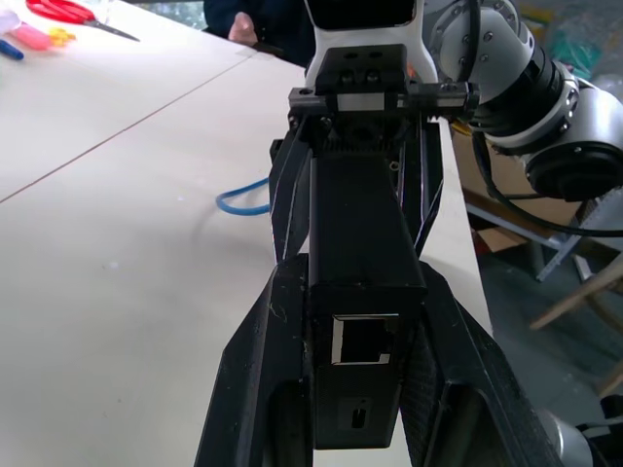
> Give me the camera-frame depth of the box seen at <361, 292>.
6.5 centimeters
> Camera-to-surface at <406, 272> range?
6.8 centimeters
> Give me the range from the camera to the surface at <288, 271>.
8.1 centimeters
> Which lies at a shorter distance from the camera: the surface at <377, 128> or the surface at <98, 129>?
the surface at <377, 128>
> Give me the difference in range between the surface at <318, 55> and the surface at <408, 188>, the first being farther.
3.1 centimeters
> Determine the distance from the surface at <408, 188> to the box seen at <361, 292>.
7.5 centimeters
